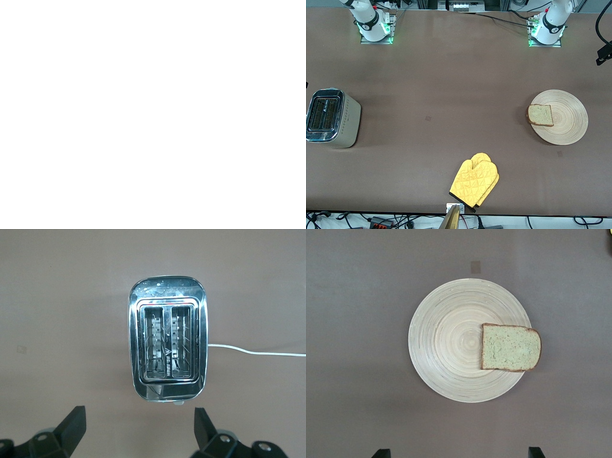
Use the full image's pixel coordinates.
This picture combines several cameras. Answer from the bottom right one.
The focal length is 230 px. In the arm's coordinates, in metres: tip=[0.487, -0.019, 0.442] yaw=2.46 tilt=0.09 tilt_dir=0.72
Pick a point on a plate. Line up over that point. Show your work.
Plate: at (450, 349)
Going straight down, the gripper lands at: (474, 358)
Gap right in the image: about -0.060 m
Gap up in the image: about 0.022 m
Image right, in the arm's axes = (cos(yaw), sin(yaw)) = (cos(2.46), sin(2.46)) = (-0.777, 0.630)
Image up, in the arm's axes = (-sin(yaw), cos(yaw)) = (-0.630, -0.777)
Move = gap right * image right + gap up * image up = -0.060 * (-0.777, 0.630) + 0.022 * (-0.630, -0.777) = (0.033, -0.055) m
Target = tip + move = (0.487, -0.019) + (0.033, -0.055) = (0.520, -0.074) m
Distance to move = sqrt(0.033^2 + (-0.055)^2) = 0.064 m
Lined up already (within 0.02 m)? 0.064 >= 0.02, so no
